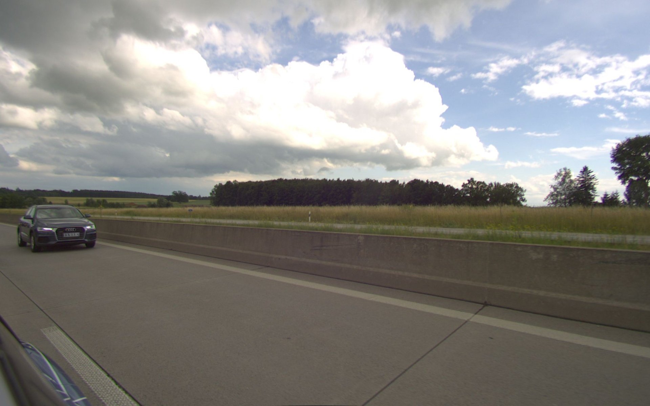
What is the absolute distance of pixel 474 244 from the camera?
5.21 m

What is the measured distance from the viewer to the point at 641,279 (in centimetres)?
395

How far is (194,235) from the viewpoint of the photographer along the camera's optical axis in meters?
10.6

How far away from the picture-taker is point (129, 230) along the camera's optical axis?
1409cm

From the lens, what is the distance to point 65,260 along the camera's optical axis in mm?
9729

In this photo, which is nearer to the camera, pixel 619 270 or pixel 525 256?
pixel 619 270

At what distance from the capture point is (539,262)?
4645 millimetres

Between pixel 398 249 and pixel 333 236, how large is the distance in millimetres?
1502

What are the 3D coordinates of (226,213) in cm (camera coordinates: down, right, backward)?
(154, -1307, -4722)

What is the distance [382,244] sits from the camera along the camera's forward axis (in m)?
6.26

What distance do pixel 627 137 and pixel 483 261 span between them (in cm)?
3215

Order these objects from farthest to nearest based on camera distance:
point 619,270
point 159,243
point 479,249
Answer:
point 159,243 > point 479,249 > point 619,270

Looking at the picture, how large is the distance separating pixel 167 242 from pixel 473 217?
2367cm

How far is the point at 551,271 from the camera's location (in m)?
4.49

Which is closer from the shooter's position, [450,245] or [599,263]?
[599,263]

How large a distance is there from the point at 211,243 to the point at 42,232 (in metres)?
9.12

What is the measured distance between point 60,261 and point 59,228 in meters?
6.30

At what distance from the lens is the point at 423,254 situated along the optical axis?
224 inches

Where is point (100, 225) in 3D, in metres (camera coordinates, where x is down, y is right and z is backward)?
(1.13, -10.82, -16.64)

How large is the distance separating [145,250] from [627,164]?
34771 millimetres

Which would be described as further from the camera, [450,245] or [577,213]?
[577,213]

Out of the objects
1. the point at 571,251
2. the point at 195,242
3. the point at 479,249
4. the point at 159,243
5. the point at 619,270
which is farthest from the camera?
the point at 159,243

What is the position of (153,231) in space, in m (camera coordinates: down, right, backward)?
(1.09, -6.25, -12.65)
